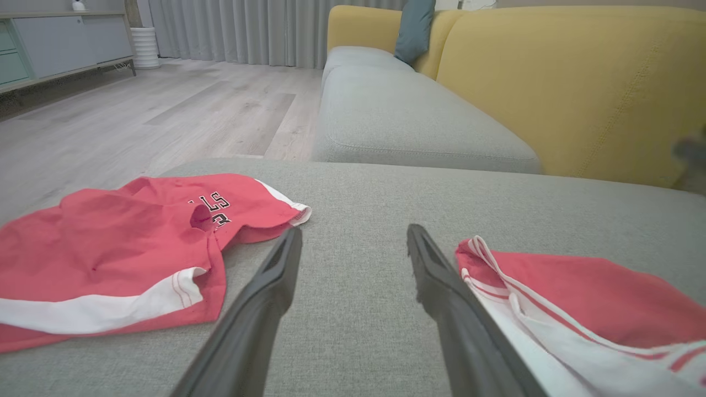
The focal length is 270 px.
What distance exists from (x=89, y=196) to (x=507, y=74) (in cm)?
107.8

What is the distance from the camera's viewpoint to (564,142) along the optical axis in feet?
2.118

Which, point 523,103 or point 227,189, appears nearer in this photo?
point 227,189

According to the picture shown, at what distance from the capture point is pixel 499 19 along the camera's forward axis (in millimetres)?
966

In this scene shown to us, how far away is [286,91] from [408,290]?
2441 millimetres

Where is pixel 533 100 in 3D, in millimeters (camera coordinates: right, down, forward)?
(513, -315, 749)

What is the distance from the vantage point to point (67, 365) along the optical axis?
0.167 metres

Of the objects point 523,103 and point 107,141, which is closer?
point 523,103

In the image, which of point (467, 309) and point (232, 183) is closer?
point (467, 309)

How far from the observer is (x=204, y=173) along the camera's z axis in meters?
0.388

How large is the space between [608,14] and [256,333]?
3.046 ft

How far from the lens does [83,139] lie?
49.14 inches

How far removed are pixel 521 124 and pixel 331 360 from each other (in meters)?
0.870

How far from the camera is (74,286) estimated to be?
0.209 m

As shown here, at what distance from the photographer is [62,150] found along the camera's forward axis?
114.1 cm

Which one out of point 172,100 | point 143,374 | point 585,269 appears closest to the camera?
point 143,374

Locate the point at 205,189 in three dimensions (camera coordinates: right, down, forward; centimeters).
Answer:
(-16.9, -2.4, 30.6)

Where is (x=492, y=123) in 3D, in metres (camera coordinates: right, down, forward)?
(0.416, -0.259, 0.794)

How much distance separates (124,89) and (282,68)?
175.6 centimetres

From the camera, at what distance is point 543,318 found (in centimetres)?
19.3

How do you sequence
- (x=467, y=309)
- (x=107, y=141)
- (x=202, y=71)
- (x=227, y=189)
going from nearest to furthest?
(x=467, y=309) → (x=227, y=189) → (x=107, y=141) → (x=202, y=71)

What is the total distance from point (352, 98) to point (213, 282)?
2.472ft

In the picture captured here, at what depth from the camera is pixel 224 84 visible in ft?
7.666
